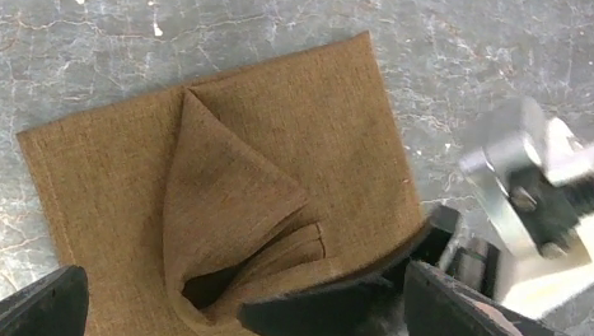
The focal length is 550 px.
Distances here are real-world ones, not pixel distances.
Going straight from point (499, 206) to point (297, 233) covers 20 centimeters.
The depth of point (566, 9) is 48 centimeters.
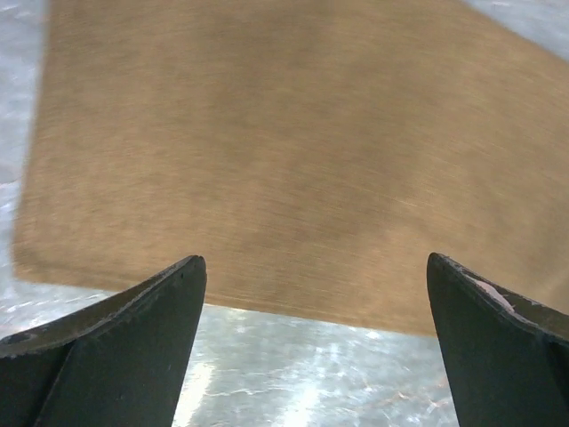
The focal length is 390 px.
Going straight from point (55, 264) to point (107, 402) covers 19 centimeters.
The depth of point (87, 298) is 26 centimeters.
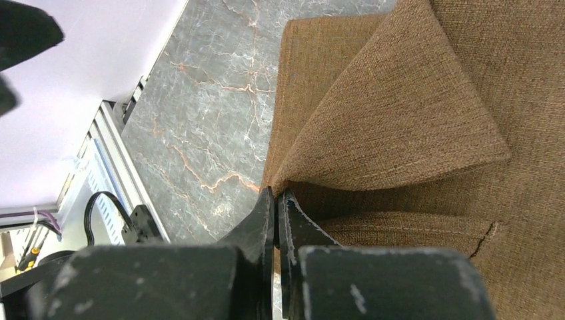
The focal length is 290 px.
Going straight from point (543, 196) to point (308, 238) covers 13 centimeters.
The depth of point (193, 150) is 35 centimeters.
